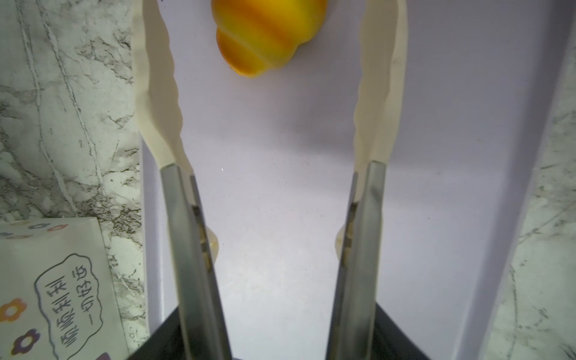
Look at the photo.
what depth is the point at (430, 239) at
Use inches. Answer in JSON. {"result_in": 5.7}
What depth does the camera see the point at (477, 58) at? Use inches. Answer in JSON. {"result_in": 4.9}
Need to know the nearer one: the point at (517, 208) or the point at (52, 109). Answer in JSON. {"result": "point at (517, 208)"}
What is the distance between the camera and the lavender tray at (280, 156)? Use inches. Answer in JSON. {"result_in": 6.1}
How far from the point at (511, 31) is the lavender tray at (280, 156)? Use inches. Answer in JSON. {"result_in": 6.2}
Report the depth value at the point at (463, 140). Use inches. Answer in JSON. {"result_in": 5.2}
